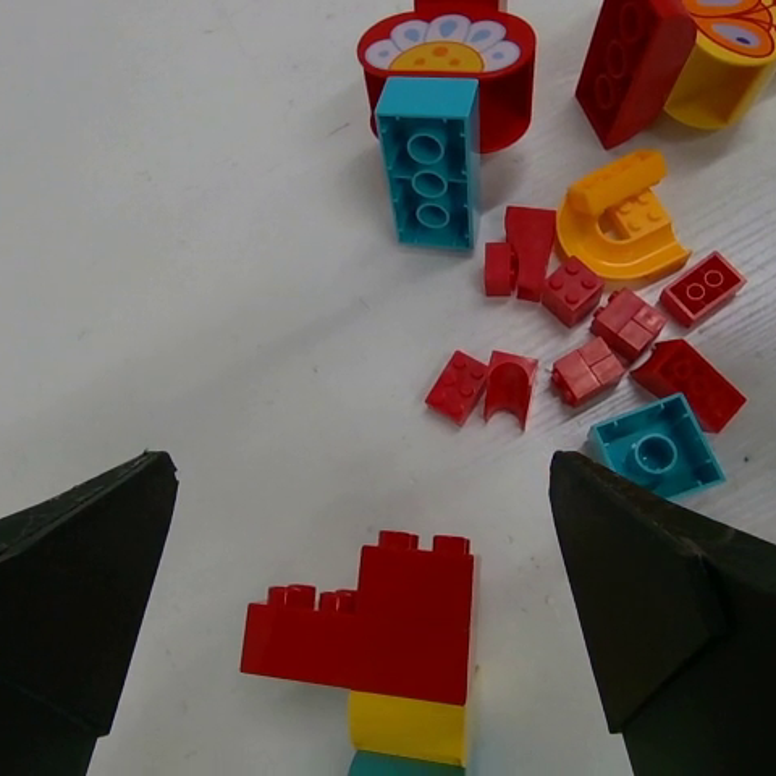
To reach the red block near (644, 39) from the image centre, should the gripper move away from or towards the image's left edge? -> away from
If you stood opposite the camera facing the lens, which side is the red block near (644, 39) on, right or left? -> left
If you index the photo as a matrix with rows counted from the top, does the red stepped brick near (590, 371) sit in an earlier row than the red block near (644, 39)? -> no
